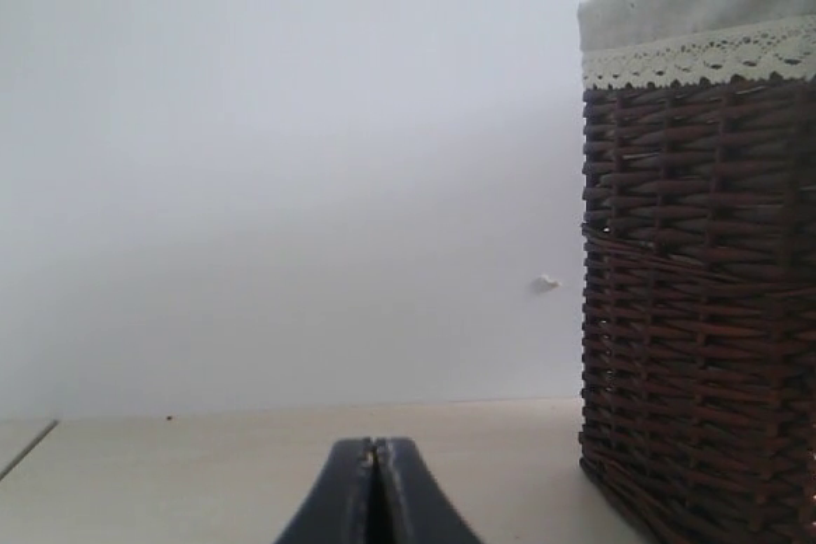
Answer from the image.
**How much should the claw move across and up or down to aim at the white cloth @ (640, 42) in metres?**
It needs 0.155 meters right and 0.073 meters up.

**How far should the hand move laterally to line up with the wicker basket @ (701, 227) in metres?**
Just about 0.175 meters right.

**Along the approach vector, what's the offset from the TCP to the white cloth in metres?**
0.326 meters in the pointing direction.

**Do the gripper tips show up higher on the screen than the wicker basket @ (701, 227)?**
No.

